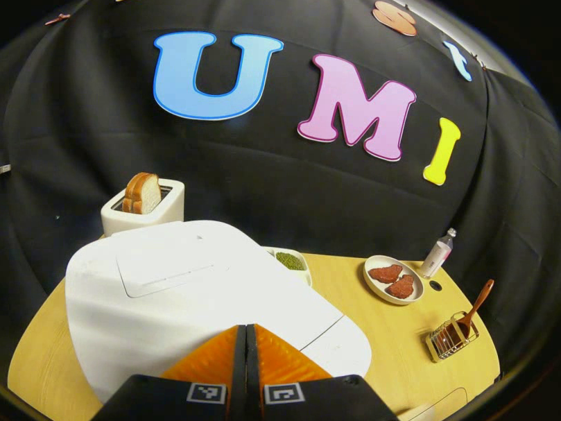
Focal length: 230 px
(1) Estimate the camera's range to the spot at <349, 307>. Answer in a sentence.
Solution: Relative to the camera, the spot at <349, 307> sits at a depth of 17.4 inches.
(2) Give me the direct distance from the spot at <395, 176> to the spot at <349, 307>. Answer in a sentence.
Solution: The real-world distance between the spot at <395, 176> and the spot at <349, 307> is approximately 18.7 inches.
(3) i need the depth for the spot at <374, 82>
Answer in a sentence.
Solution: The z-distance from the camera to the spot at <374, 82> is 19.8 inches.
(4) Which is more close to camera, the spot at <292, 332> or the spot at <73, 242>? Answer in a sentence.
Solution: In the comparison between the spot at <292, 332> and the spot at <73, 242>, the closer to the camera is the spot at <292, 332>.
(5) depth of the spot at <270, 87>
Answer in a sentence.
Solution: The spot at <270, 87> is at a depth of 18.7 inches.
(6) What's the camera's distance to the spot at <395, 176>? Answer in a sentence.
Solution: The spot at <395, 176> has a depth from the camera of 25.5 inches.
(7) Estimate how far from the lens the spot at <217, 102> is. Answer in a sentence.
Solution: The camera depth at the spot at <217, 102> is 18.2 inches.
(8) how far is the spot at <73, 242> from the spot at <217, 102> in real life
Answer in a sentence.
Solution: The Euclidean distance from the spot at <217, 102> to the spot at <73, 242> measures 27.1 inches.
